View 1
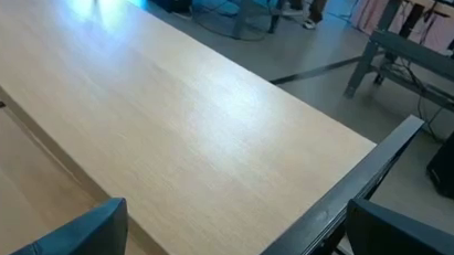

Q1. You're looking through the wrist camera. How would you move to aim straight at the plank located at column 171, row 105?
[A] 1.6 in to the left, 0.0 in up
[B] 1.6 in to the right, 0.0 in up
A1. [A]

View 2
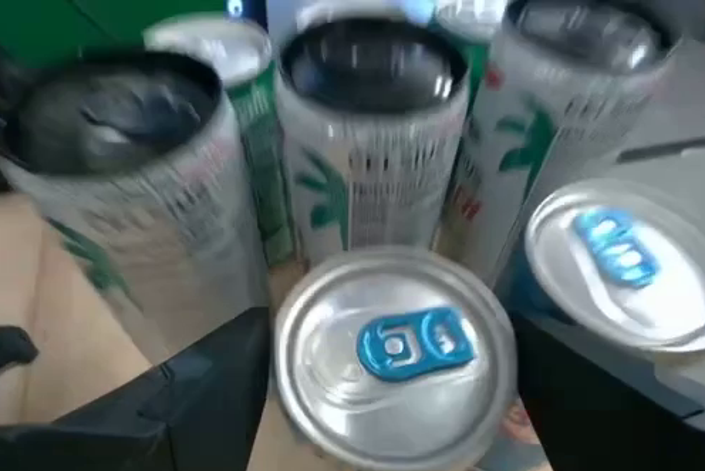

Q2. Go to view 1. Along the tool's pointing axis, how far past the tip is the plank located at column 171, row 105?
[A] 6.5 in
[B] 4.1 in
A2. [A]

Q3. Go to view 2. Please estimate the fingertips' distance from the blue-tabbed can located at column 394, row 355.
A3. 0.7 in

